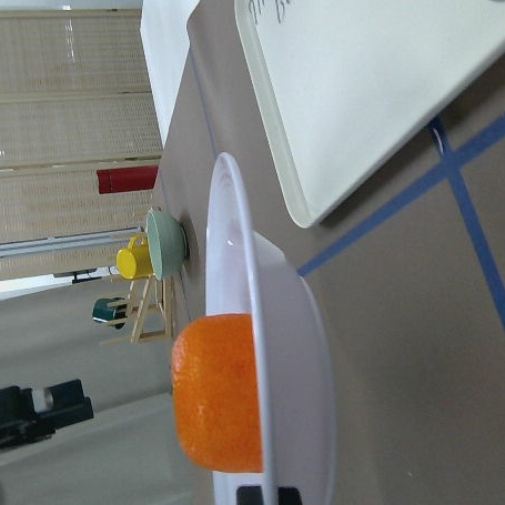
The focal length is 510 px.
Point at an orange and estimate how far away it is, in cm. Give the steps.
Location: (215, 396)
Edges: (209, 316), (220, 471)
Span in pixels = sqrt((220 - 209)**2 + (471 - 316)**2) = 155 px
Real span ~ 5.9 cm
Distance from the camera = focal length * real span / span in pixels = 510 * 5.9 / 155 = 19.4 cm
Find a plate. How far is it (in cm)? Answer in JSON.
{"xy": [250, 278], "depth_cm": 17.0}
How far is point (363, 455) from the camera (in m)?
0.425
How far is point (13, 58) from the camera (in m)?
2.148
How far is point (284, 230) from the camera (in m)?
0.518
